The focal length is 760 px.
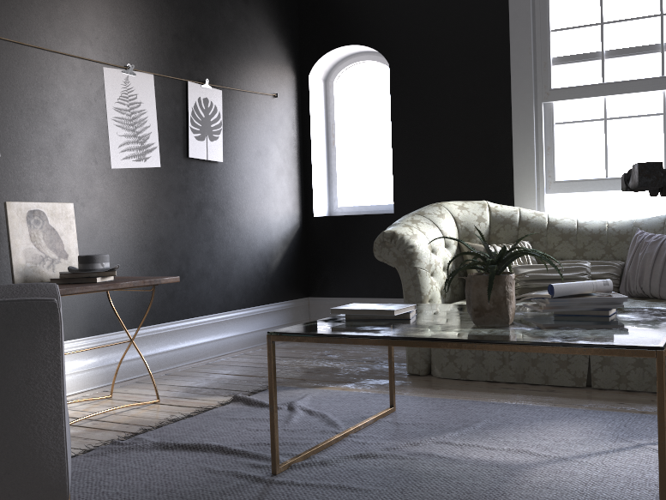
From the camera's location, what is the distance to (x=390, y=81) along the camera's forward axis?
667 centimetres

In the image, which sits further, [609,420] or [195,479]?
[609,420]

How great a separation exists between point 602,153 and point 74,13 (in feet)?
12.7

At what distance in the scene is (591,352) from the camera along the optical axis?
2.35m

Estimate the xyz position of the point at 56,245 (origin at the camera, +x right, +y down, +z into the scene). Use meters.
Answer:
(-1.53, -0.02, 4.31)

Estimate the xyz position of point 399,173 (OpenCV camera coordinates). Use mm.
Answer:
(582, -671, 6664)

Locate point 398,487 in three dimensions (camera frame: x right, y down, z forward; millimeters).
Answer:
(238, 864, 2758)

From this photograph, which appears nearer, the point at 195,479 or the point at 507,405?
the point at 195,479

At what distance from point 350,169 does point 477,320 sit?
4544mm

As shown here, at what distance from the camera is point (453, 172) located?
6.41 meters

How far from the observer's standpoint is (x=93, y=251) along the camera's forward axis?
195 inches

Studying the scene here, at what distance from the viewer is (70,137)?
4.80m

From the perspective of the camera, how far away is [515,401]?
4.02 meters

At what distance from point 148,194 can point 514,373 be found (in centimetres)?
277

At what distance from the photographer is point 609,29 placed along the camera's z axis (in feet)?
18.5

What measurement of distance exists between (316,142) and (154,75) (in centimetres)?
207

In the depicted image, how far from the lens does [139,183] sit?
209 inches

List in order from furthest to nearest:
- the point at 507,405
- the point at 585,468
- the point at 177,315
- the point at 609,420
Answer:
the point at 177,315, the point at 507,405, the point at 609,420, the point at 585,468

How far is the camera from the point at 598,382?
422cm

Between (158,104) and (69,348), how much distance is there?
183cm

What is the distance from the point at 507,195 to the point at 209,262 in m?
2.46

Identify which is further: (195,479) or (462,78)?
(462,78)

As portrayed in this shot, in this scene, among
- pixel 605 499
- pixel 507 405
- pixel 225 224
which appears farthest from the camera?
pixel 225 224
